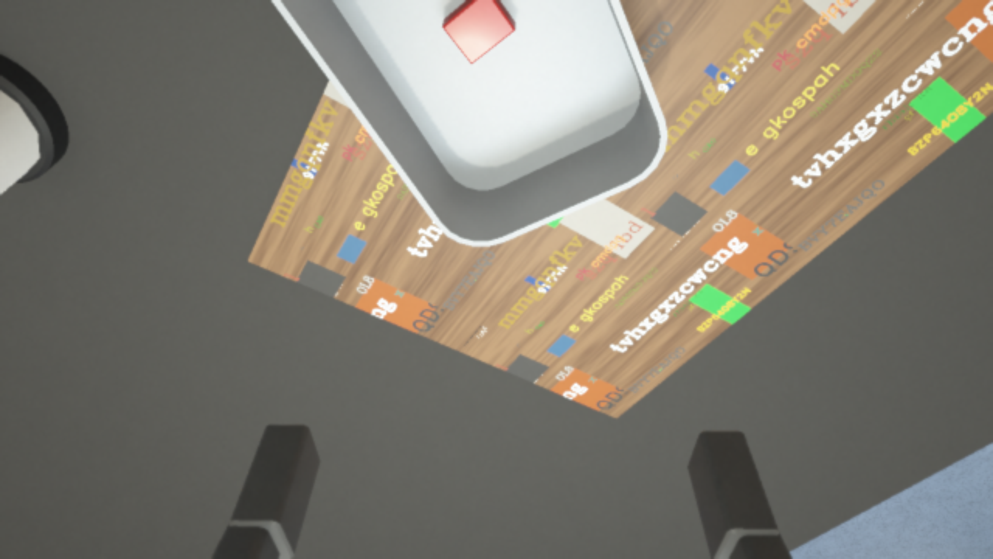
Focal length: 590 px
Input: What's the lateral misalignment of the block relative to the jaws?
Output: Left 1.7cm.
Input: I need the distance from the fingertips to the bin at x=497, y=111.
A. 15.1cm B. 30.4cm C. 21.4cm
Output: B
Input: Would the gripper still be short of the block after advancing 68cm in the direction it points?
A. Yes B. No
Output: B
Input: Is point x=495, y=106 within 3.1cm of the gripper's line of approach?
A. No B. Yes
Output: A
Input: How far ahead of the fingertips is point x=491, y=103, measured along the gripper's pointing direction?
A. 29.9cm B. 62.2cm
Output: A
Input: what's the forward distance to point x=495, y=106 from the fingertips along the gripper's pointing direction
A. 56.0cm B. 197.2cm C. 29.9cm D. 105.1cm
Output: C
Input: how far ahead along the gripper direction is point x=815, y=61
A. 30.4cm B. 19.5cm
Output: A
